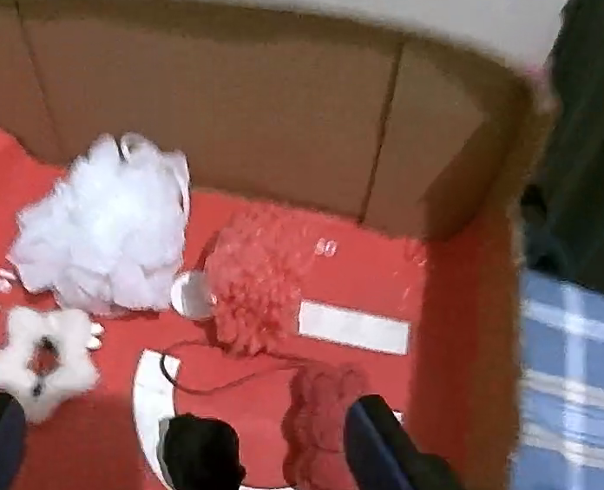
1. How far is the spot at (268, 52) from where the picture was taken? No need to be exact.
26 cm from the camera.
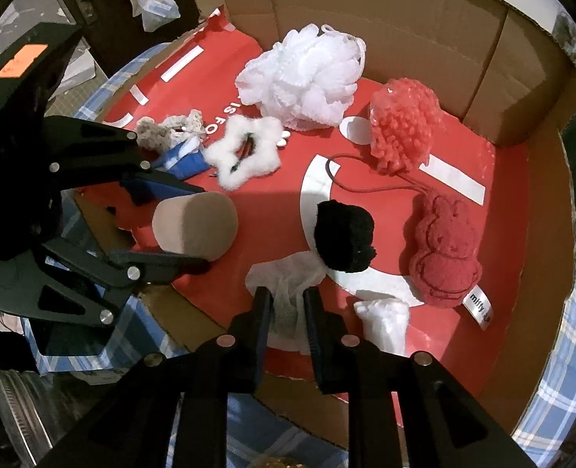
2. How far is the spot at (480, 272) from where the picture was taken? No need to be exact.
10 cm from the camera.
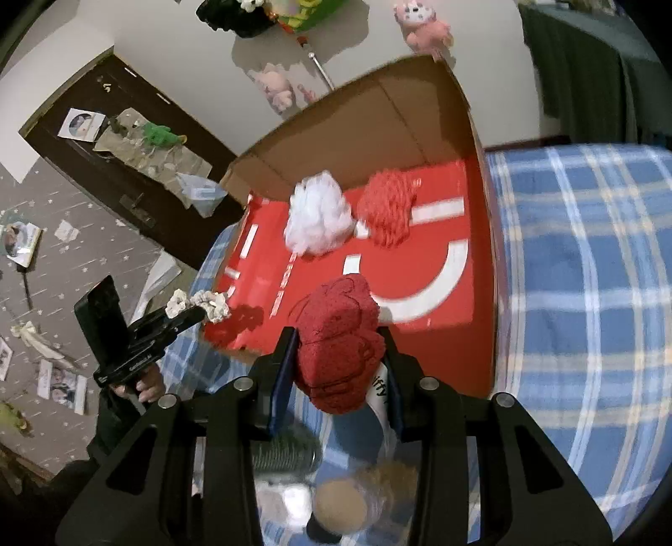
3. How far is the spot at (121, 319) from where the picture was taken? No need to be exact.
25 cm from the camera.
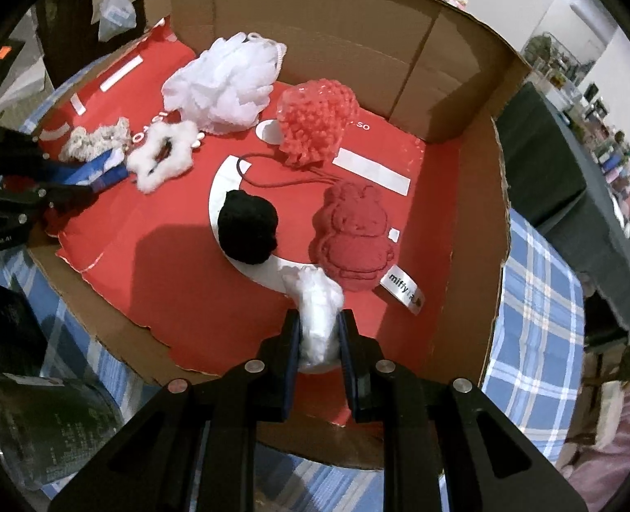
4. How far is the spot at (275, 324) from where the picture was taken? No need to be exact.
14 cm from the camera.
